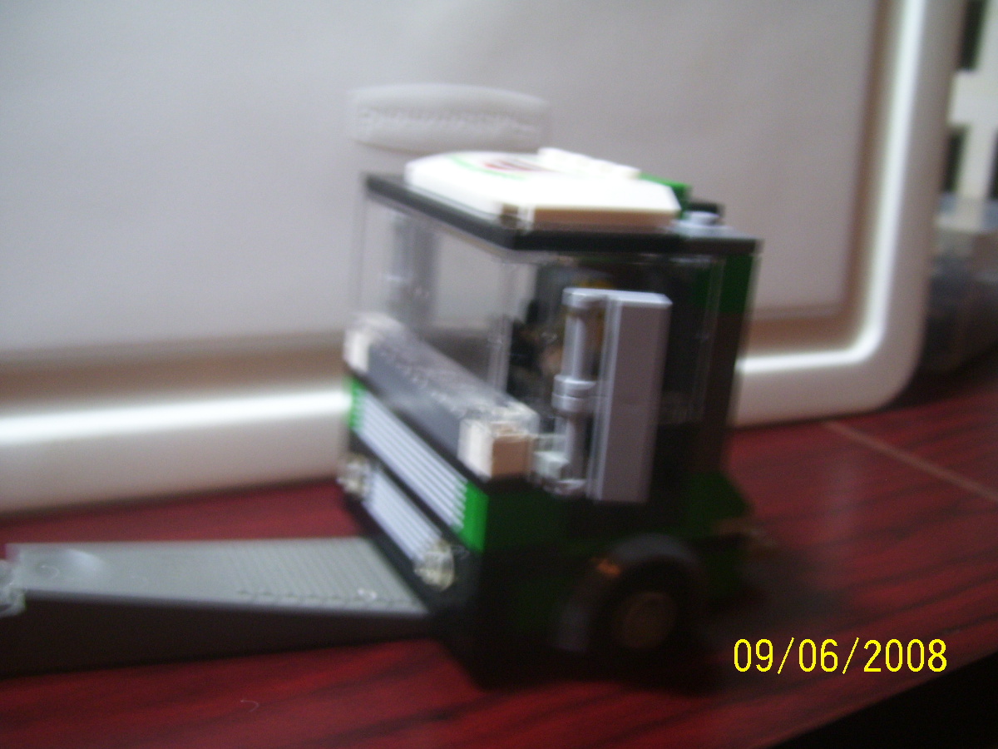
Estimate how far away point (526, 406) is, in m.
0.166
